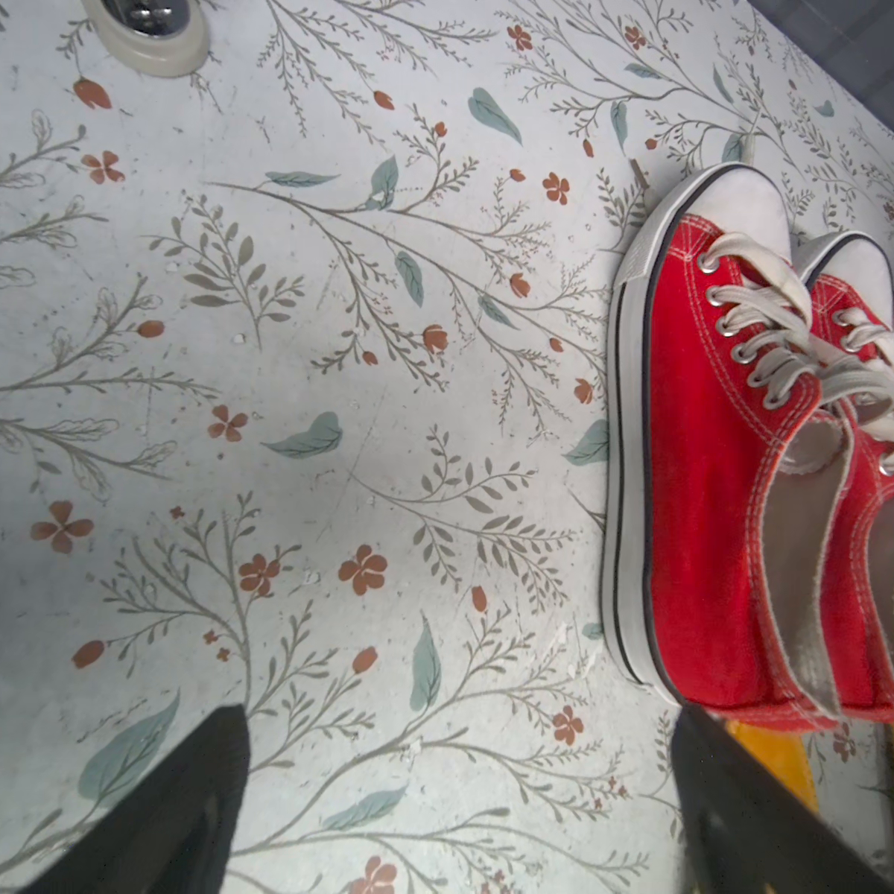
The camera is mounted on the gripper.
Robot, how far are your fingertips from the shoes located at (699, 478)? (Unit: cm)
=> Roughly 14.6cm.
